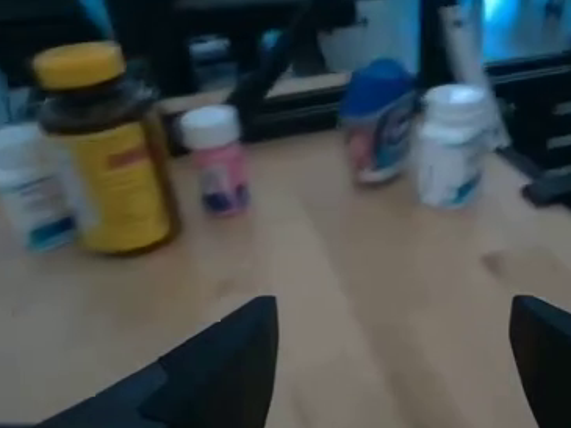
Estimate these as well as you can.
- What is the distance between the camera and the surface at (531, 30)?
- 3337 millimetres
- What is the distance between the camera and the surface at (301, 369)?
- 266 millimetres
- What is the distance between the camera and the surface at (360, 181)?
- 427 millimetres
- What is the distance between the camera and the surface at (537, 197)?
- 365 millimetres
